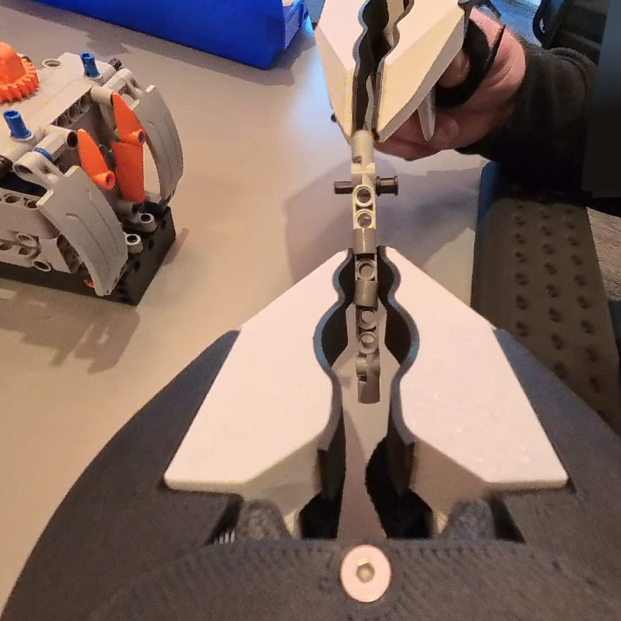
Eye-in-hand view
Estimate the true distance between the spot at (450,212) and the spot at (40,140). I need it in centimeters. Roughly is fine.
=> 27cm
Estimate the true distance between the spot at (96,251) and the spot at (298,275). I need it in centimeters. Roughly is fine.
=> 12cm
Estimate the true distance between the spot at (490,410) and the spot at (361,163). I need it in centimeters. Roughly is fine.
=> 9cm
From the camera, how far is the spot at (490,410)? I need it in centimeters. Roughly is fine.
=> 7cm
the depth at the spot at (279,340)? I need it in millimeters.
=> 94mm
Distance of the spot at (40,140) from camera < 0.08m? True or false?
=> false
